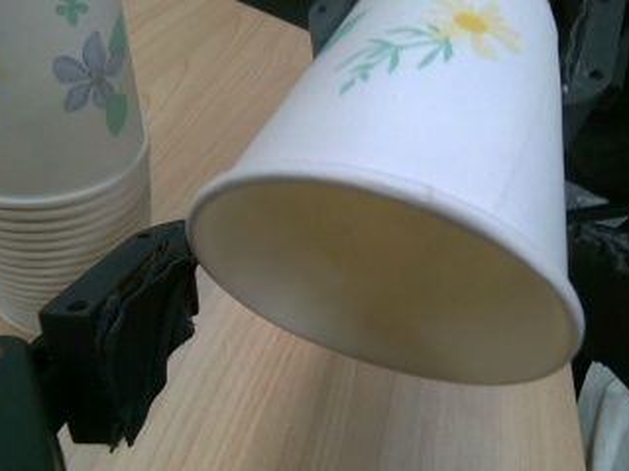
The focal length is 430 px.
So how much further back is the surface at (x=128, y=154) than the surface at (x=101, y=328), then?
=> 0.084 m
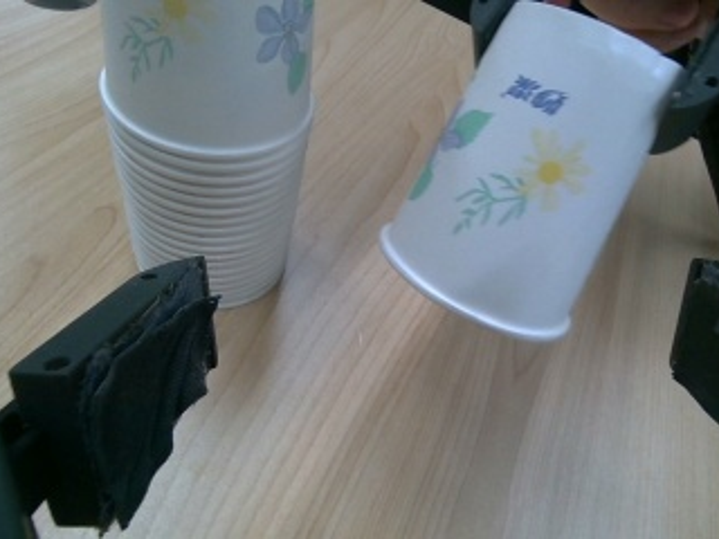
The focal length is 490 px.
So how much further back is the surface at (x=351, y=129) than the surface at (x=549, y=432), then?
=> 0.107 m
